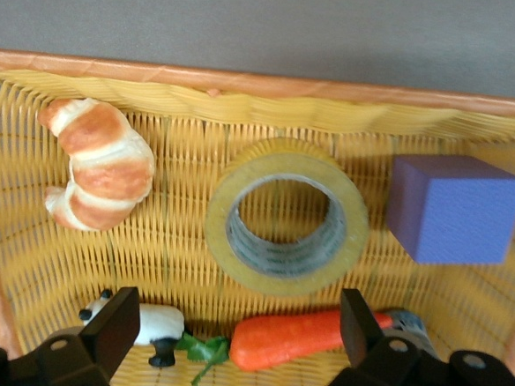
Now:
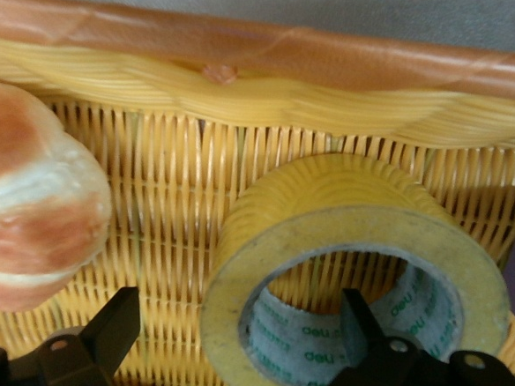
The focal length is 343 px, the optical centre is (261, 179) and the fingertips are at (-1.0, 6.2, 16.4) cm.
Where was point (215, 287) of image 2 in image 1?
[213, 202]
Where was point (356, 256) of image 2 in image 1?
[299, 202]
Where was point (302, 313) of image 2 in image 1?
[268, 242]
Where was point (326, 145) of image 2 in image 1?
[275, 134]
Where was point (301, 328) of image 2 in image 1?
[266, 248]
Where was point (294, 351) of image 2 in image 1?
[260, 256]
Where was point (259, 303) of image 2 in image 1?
[239, 230]
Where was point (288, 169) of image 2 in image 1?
[253, 147]
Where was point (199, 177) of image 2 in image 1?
[203, 154]
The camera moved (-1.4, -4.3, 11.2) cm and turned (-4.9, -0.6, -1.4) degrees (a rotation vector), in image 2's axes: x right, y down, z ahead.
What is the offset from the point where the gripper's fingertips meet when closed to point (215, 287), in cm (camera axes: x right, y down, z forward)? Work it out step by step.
Match in image 1: (213, 202)
Lens distortion: small
Without the rotation = (213, 202) rotated by (4.9, 0.6, 1.4) degrees = (217, 171)
Parallax in y = 171 - 287 = -116 px
Pixels from centre = 171 - 179 = -8 px
Depth = (focal length * move down - pixels from centre * move ahead) / parallax = (343 * (-4.3) - (-8) * 11.2) / (-116) = (-1474.9 - (-89.6)) / (-116) = -1385.3 / (-116) = 11.9 cm
Right of the camera = (x - centre x) * depth / focal length = (215 - 261) * 11.9 / 343 = -1.6 cm
Down from the camera = (y - centre y) * depth / focal length = (287 - 179) * 11.9 / 343 = 3.7 cm
Offset = (right, down, depth) - fingertips = (-1.6, 3.7, 11.9) - (-1.0, 6.2, 16.4) = (-0.6, -2.5, -4.5) cm
Between the fingers? no
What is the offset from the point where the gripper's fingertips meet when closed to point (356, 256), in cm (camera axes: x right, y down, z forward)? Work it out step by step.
Match in image 1: (299, 202)
Lens distortion: small
Without the rotation = (299, 202) rotated by (4.9, 0.6, 1.4) degrees = (302, 174)
Parallax in y = 174 - 256 = -82 px
Pixels from centre = 174 - 179 = -5 px
Depth = (focal length * move down - pixels from centre * move ahead) / parallax = (343 * (-4.3) - (-5) * 11.2) / (-82) = (-1474.9 - (-56)) / (-82) = -1418.9 / (-82) = 17.3 cm
Right of the camera = (x - centre x) * depth / focal length = (356 - 261) * 17.3 / 343 = 4.8 cm
Down from the camera = (y - centre y) * depth / focal length = (256 - 179) * 17.3 / 343 = 3.9 cm
Offset = (right, down, depth) - fingertips = (4.8, 3.9, 17.3) - (-1.0, 6.2, 16.4) = (5.8, -2.3, 0.9) cm
Between the fingers? no
